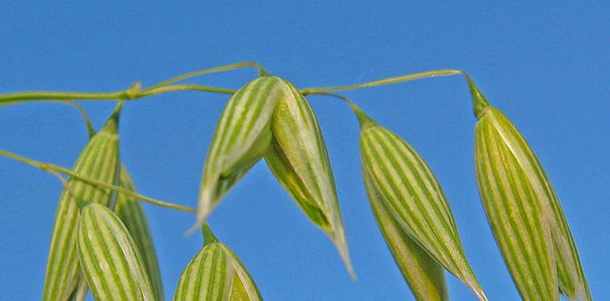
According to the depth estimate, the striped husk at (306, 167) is fourteen centimetres from the camera.
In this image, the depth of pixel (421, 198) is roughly fifteen centimetres.
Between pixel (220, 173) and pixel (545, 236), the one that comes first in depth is pixel (220, 173).
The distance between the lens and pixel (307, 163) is fourteen centimetres.
